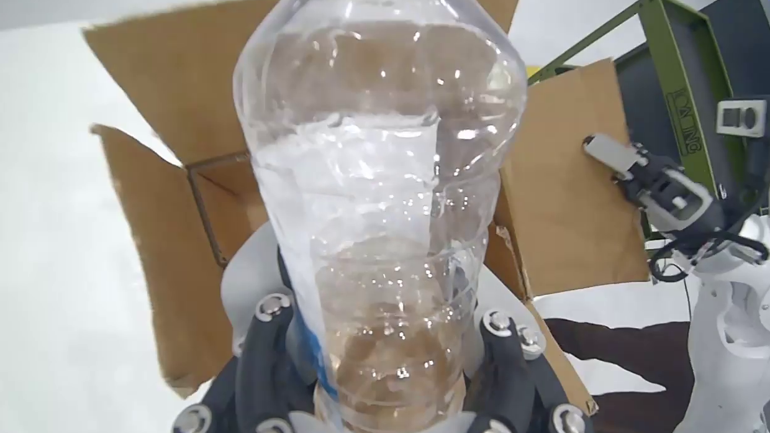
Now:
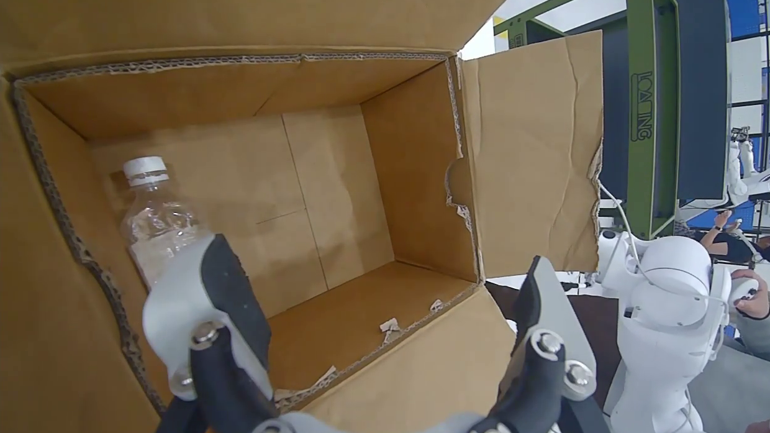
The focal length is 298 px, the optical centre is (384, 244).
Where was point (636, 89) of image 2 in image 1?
[674, 107]
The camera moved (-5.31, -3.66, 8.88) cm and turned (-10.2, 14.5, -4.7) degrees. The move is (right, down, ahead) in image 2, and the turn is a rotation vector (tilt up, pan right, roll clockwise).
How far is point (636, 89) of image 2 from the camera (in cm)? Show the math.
Same point in image 1: (674, 107)
Lens distortion: too large to triangulate
Depth by eye ≈ 67.6 cm
